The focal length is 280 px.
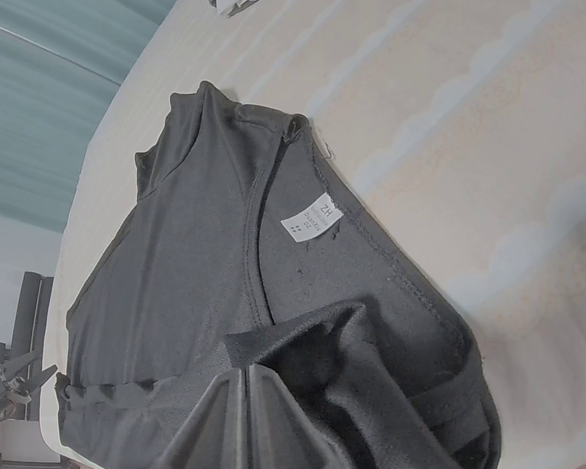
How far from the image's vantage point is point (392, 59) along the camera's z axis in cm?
15.4

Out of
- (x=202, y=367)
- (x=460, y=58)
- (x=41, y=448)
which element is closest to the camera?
(x=460, y=58)

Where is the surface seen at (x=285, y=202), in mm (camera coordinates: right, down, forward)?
(-4, -20, 174)

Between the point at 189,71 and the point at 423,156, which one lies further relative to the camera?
the point at 189,71

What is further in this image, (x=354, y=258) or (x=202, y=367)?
(x=202, y=367)

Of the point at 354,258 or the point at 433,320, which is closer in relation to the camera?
the point at 433,320

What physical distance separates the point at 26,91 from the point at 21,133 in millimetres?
342

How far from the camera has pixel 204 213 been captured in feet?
0.743

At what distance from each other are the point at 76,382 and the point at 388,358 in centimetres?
49.3

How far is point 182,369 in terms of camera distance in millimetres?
192

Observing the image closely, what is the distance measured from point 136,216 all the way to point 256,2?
0.336m

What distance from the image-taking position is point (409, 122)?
0.138 metres

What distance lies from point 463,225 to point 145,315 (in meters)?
0.276

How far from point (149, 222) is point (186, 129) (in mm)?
115

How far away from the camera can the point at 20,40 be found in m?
0.848

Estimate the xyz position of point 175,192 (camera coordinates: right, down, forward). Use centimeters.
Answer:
(-12.2, -4.4, 27.0)

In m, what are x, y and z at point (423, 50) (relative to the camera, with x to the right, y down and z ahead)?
(0.081, -0.106, 0.141)

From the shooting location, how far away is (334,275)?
14.1 centimetres

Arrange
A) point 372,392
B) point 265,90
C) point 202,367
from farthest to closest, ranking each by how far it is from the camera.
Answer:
1. point 265,90
2. point 202,367
3. point 372,392

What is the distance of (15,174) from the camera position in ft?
4.698

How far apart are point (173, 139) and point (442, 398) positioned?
0.369 meters

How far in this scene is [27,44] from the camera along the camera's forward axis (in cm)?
89.1

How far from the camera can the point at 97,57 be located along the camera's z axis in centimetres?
114.5
